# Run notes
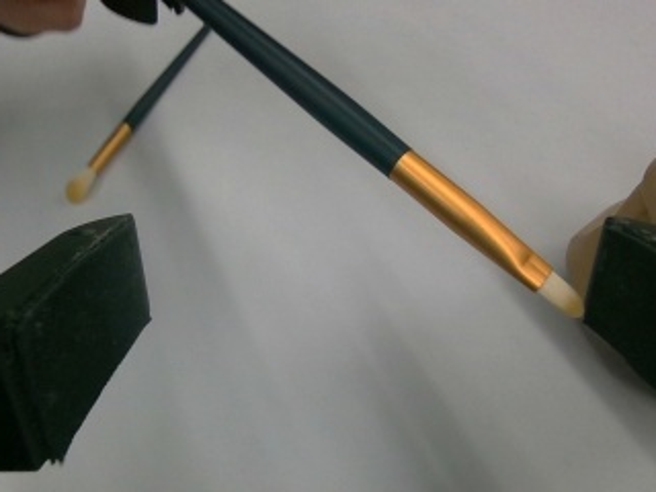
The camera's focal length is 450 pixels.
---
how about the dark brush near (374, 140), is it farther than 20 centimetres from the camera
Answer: no
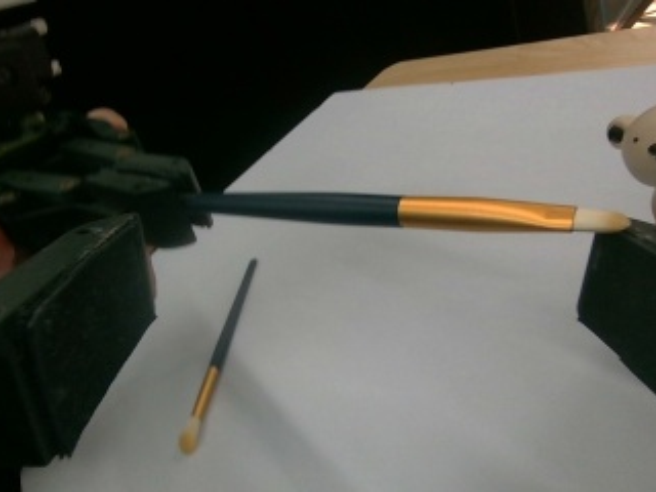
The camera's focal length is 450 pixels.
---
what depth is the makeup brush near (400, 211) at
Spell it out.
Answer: nine centimetres
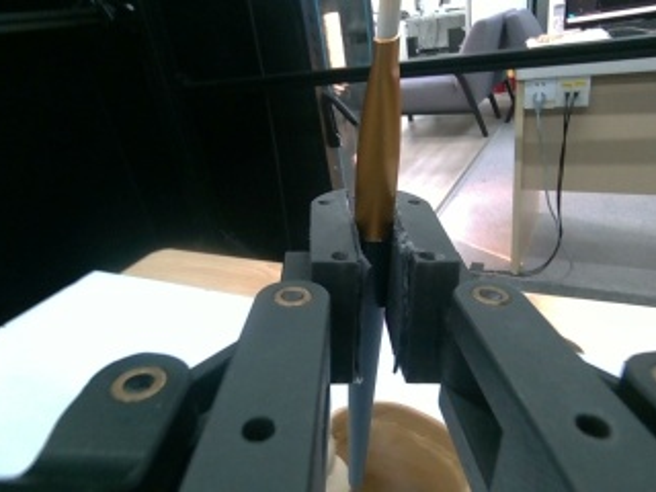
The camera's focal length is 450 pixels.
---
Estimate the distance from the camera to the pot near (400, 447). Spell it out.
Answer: twenty-two centimetres
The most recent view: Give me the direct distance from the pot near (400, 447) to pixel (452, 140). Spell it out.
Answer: three hundred fourteen centimetres
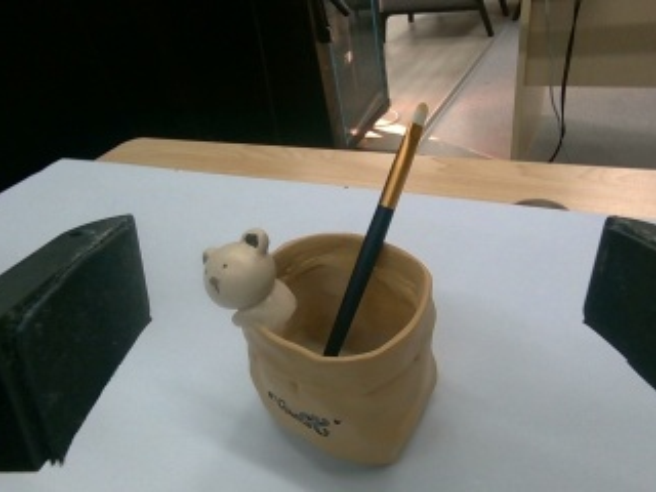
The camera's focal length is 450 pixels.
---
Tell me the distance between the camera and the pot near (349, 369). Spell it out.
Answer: fifteen centimetres
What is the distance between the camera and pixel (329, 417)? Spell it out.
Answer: seventeen centimetres
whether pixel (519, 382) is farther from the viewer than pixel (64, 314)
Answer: yes
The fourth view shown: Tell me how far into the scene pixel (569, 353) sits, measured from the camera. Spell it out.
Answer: twenty-two centimetres
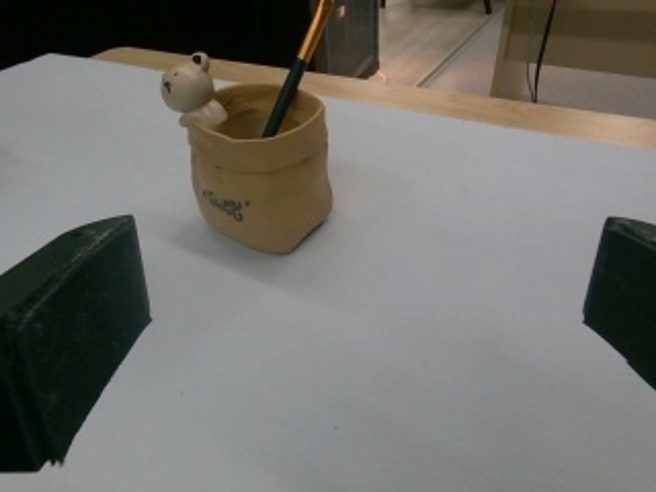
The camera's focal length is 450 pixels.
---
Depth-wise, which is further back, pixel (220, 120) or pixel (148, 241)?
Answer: pixel (148, 241)
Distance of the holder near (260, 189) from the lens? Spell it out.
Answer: twenty-four centimetres
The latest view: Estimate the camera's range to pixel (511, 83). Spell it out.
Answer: one hundred fifty-four centimetres
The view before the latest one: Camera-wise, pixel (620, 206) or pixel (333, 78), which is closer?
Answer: pixel (620, 206)
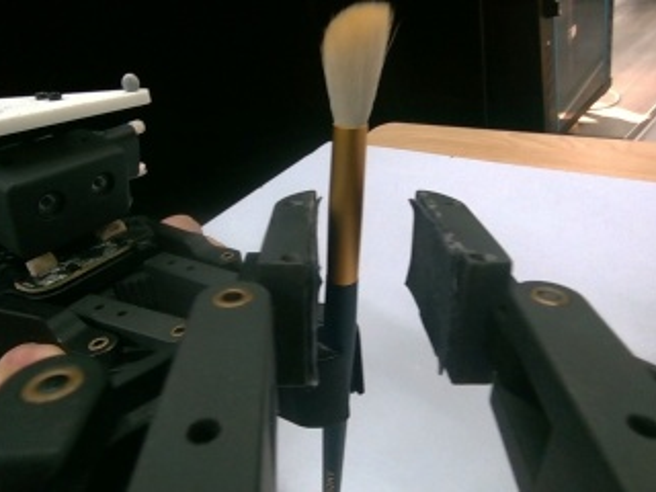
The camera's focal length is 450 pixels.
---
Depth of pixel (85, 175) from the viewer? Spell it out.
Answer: sixteen centimetres
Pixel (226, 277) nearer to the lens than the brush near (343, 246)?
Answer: no
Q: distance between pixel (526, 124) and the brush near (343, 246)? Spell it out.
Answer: one hundred fifty-three centimetres
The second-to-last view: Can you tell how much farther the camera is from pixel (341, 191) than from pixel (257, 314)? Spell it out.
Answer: eight centimetres
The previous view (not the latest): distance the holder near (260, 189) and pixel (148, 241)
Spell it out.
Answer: ten centimetres
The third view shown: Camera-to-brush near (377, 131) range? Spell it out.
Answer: nine centimetres
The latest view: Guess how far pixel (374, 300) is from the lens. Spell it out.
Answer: thirty-three centimetres
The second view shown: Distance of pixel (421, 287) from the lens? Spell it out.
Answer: twenty-six centimetres
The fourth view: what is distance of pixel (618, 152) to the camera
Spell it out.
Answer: one hundred fifty-seven centimetres
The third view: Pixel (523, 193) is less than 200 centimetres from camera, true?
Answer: yes
